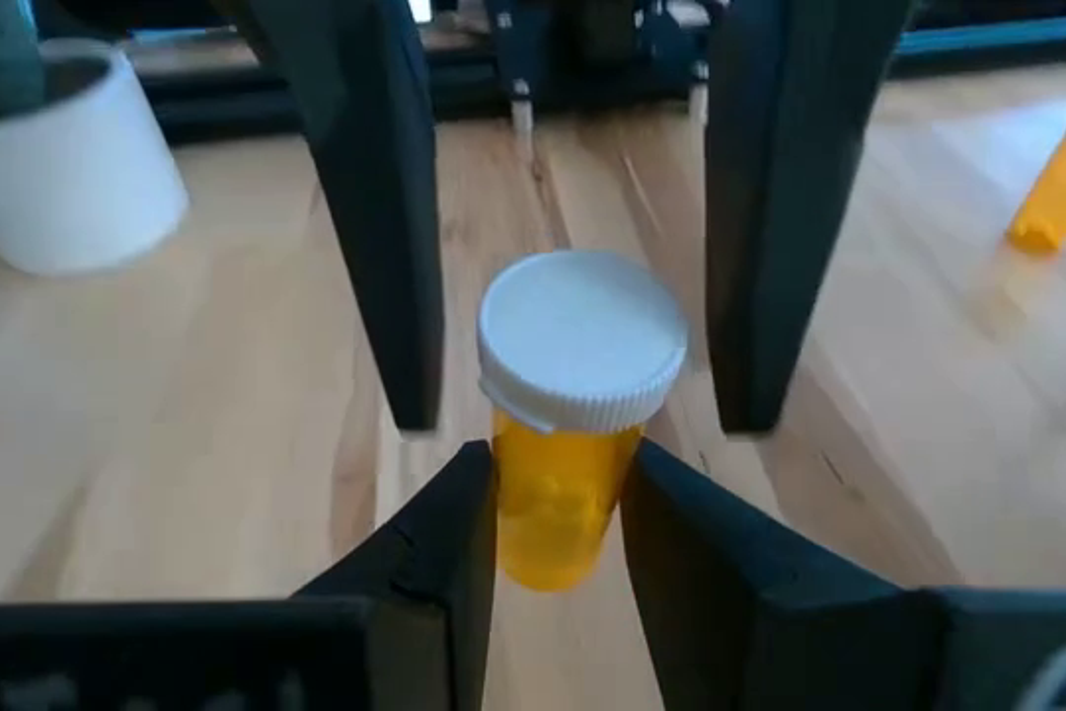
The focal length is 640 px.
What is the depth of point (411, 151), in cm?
7.8
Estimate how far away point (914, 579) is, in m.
0.186
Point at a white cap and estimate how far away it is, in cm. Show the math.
Position in the image: (579, 324)
Edge pixels: (478, 341), (685, 341)
Apparent size = 685 − 478 = 207 px
Actual size ≈ 2.5 cm
Distance = focal length × actual size / apparent size = 640 × 2.5 / 207 = 7.7 cm
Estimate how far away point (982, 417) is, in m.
0.223
